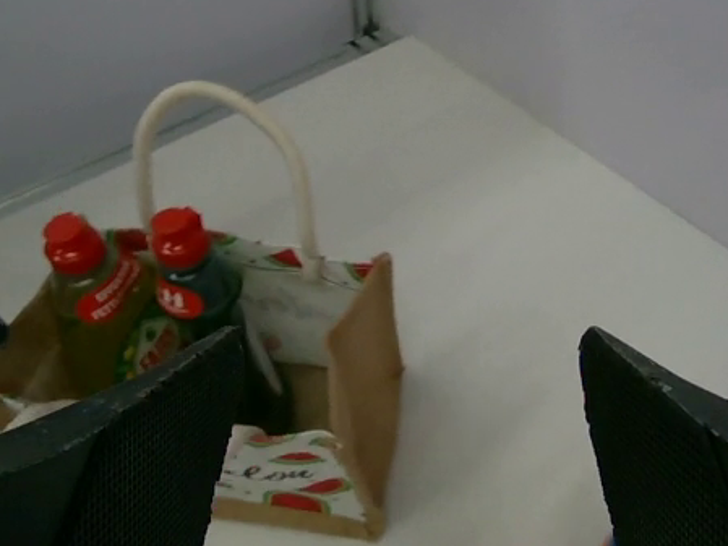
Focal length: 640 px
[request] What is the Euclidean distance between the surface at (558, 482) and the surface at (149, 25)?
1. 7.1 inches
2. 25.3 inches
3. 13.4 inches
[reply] 2
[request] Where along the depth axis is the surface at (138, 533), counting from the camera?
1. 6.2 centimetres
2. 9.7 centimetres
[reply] 2
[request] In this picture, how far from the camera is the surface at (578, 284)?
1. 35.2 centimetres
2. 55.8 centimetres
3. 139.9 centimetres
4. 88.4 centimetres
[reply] 2
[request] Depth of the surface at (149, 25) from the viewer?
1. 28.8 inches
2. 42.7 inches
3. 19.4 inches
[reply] 1
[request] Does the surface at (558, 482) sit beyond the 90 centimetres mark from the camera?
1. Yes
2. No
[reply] 2
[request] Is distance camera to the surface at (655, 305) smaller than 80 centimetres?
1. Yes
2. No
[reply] 1
